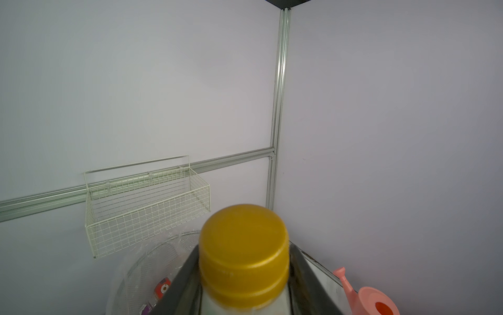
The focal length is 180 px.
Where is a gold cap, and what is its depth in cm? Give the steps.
Position in the image: (243, 236)
Opposite edges: (199, 256), (288, 256)
Size in the image = 288 - 199 = 89 px
Actual size ≈ 3.5 cm
Depth = focal length · actual size / size in the image = 180 · 3.5 / 89 = 7.1 cm
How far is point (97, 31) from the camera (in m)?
0.402
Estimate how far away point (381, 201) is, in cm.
58.5
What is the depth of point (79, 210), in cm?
45.5
